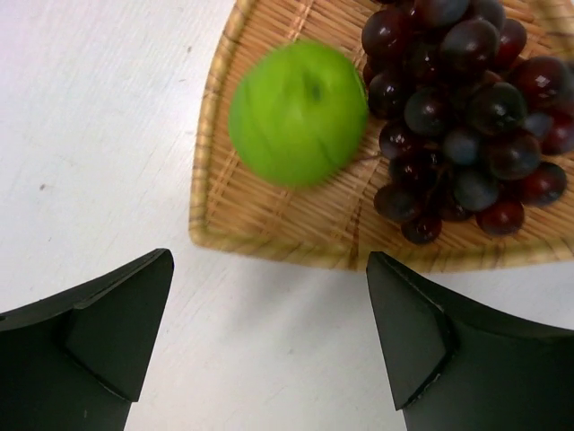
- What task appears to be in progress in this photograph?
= The task appears to involve handling fruit in a basket.
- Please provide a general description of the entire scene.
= A woven basket rests on a pale, speckled surface and contains a round green object resembling a fruit, alongside a bunch of dark red and purple grapes. Two dark gripper fingers extend into view from the lower left and lower right.
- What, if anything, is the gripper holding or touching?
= Nothing that is visible.
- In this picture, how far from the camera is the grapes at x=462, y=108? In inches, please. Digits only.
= 5.6
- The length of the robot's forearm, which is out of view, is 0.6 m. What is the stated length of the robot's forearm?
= 0.6 m
